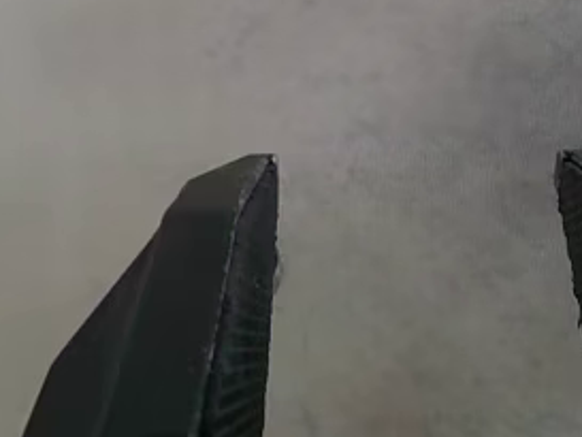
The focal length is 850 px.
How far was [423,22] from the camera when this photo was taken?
0.676ft

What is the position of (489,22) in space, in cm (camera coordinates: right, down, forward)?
(4.9, -4.8, 20.2)

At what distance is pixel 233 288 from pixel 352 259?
96 mm

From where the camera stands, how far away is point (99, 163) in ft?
0.643

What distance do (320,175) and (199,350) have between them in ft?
0.391

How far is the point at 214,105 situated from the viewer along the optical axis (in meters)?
0.202

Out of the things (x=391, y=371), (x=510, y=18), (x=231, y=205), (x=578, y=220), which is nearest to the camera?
(x=231, y=205)

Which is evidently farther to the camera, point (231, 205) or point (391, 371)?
point (391, 371)

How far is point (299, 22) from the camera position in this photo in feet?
0.704

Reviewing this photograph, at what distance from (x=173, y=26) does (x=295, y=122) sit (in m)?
0.052

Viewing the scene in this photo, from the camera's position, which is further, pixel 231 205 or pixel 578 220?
pixel 578 220

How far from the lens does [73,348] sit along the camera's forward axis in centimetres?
7.0

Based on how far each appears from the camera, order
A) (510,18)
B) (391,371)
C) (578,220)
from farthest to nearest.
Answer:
(510,18) > (391,371) > (578,220)

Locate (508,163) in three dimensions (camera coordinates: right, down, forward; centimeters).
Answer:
(4.6, -1.2, 17.5)

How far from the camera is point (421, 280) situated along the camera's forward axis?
16.2cm

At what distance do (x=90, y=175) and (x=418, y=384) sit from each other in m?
0.090

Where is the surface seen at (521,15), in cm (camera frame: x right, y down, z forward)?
(5.7, -5.0, 20.0)

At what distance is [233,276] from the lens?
0.242 ft

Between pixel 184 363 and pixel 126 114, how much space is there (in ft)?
0.485

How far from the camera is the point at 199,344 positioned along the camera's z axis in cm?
6.6

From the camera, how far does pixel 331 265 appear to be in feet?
0.550

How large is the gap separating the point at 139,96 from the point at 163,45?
18mm
